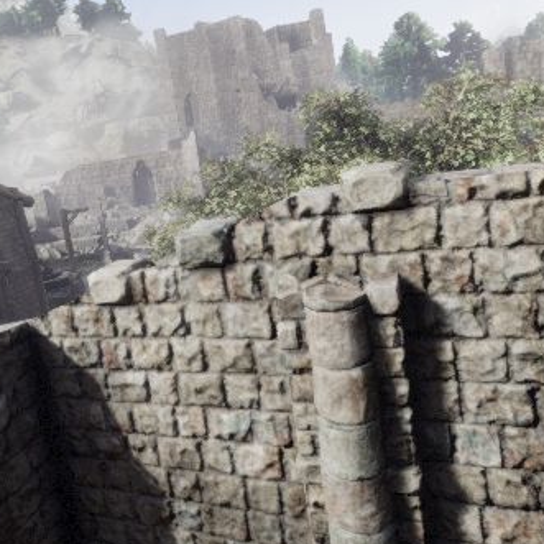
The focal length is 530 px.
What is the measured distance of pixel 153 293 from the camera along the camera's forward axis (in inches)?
268

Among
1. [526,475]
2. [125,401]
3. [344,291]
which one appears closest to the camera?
[344,291]

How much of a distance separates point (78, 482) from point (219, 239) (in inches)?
184

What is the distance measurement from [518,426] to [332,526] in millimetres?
2285

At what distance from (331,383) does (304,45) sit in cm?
7090

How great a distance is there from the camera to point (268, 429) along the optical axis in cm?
683

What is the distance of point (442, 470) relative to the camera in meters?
6.31

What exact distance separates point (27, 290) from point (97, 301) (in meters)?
17.6

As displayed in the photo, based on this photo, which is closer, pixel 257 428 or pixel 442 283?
pixel 442 283

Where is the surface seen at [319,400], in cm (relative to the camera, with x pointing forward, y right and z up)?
(592, 47, -135)

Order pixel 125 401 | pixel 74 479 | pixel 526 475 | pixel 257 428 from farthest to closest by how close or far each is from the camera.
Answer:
pixel 74 479 → pixel 125 401 → pixel 257 428 → pixel 526 475

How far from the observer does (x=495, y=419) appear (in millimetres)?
5978

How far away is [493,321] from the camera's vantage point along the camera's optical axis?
225 inches

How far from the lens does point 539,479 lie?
19.7ft

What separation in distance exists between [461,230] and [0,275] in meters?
20.4

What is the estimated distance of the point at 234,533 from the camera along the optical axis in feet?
24.4

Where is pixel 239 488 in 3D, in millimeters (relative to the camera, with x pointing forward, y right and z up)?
(7209, -483, -2814)

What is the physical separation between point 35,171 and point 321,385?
3144 inches

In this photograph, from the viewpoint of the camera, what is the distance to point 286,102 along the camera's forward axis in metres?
58.0

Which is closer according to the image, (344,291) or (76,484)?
(344,291)

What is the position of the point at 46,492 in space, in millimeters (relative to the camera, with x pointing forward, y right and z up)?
(7866, -3409, -3271)

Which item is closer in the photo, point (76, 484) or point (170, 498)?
point (170, 498)

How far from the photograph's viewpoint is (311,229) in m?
5.98
